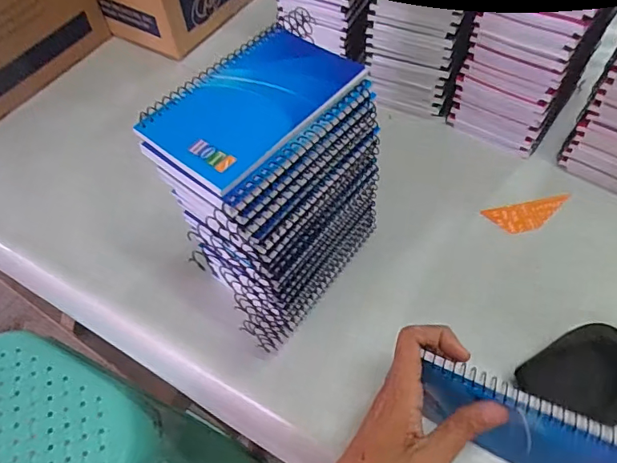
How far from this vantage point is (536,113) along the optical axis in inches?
17.95

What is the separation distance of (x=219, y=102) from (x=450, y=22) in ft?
0.830

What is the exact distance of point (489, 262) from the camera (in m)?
0.434

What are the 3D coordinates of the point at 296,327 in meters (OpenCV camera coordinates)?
(-0.010, 0.078, 0.405)

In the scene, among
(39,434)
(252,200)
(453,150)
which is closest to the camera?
(252,200)

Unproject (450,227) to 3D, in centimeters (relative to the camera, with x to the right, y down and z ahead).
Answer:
(12.7, -0.4, 44.5)

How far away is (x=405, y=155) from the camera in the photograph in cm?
47.1

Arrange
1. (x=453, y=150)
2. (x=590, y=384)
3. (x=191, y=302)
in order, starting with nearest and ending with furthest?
(x=590, y=384)
(x=191, y=302)
(x=453, y=150)

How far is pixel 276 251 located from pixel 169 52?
37.0 cm

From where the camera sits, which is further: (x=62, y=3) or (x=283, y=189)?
(x=62, y=3)

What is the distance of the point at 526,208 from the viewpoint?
1.504 feet

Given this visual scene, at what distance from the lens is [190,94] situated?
31.8 centimetres

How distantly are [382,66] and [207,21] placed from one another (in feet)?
0.760

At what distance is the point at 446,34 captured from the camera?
18.07 inches

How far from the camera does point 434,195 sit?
45.6 centimetres

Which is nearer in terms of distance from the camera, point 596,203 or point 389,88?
point 596,203

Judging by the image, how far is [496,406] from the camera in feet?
0.988

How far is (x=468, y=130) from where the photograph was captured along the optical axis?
20.44 inches

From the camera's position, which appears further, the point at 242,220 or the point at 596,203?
the point at 596,203

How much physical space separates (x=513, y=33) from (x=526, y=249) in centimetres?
18.7

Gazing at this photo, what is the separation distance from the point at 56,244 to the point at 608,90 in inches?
19.70

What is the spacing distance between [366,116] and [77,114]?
0.373 metres

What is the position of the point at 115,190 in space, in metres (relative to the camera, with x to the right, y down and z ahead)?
(-0.189, -0.041, 0.488)
